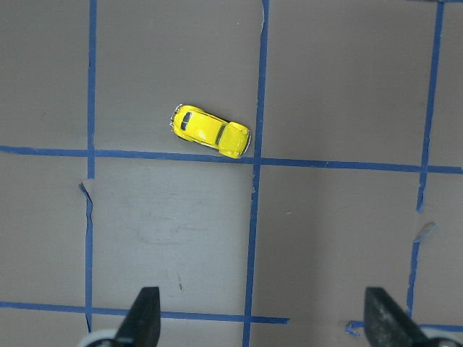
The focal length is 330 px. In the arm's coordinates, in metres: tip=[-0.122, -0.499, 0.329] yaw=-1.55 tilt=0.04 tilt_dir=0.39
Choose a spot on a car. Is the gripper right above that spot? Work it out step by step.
Car: pixel (195, 126)
Spot straight below the gripper: (245, 197)
Offset right in the image ~ -0.066 m
Offset up in the image ~ 0.102 m
Image right, in the arm's axes = (cos(yaw), sin(yaw)) = (cos(-1.55), sin(-1.55)) = (0.021, -1.000)
Image up, in the arm's axes = (-sin(yaw), cos(yaw)) = (1.000, 0.021)
Move = offset right * image right + offset up * image up = -0.066 * (0.021, -1.000) + 0.102 * (1.000, 0.021) = (0.101, 0.068) m
Goal = tip + move = (-0.122, -0.499) + (0.101, 0.068) = (-0.021, -0.431) m
Length of the move = sqrt(0.101**2 + 0.068**2) = 0.122 m
Lined up (within 0.02 m)? 0.122 >= 0.02, so no
